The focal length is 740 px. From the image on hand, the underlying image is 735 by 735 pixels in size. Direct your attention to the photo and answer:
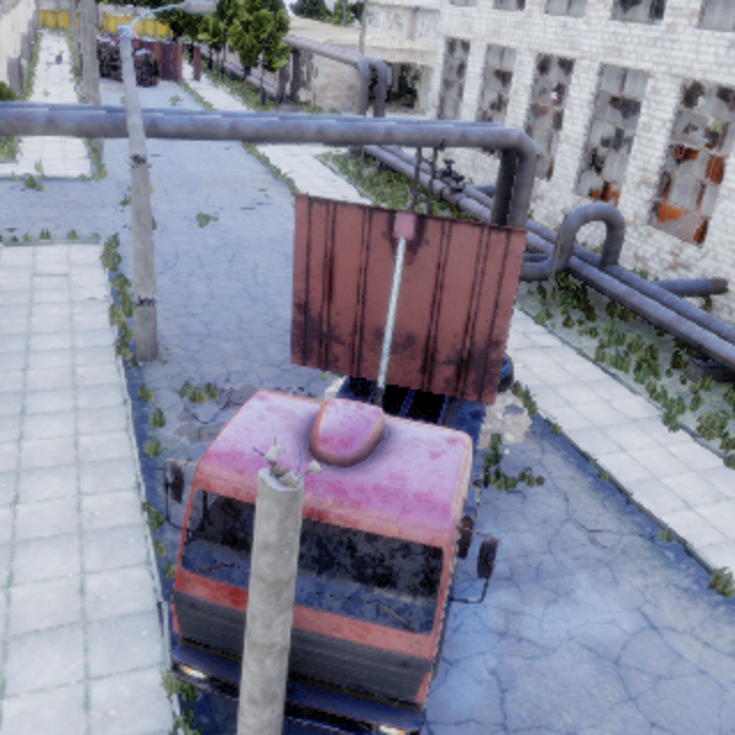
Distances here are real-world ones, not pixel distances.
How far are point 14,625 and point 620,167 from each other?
30223 mm

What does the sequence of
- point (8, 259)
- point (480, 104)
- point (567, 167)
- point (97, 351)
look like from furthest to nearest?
point (480, 104), point (567, 167), point (8, 259), point (97, 351)

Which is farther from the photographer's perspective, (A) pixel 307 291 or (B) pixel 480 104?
(B) pixel 480 104

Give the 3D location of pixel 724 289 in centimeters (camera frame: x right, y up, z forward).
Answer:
(1142, 256, 2354)

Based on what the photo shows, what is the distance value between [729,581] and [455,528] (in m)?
6.97

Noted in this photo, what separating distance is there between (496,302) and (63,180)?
27282 mm

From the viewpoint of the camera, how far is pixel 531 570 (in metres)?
12.4

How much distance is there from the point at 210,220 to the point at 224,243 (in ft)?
9.43

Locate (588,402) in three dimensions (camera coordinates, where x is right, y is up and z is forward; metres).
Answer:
(5.36, -0.80, 17.91)

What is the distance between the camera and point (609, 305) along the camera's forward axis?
23.2 m

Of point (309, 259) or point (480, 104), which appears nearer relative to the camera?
point (309, 259)

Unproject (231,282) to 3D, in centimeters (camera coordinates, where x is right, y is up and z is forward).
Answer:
(-420, 269, 2273)

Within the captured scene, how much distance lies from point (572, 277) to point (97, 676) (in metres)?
21.1

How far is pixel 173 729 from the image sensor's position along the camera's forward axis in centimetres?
898

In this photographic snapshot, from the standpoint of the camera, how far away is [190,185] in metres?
32.9

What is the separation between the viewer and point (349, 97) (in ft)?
192

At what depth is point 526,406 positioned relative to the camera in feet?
56.5

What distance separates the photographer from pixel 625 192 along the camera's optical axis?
27.5 metres

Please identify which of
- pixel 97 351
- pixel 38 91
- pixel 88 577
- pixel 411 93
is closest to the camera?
pixel 88 577

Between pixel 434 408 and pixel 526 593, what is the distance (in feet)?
13.0

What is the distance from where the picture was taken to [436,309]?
10.0 metres

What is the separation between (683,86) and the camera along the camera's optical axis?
2466 cm
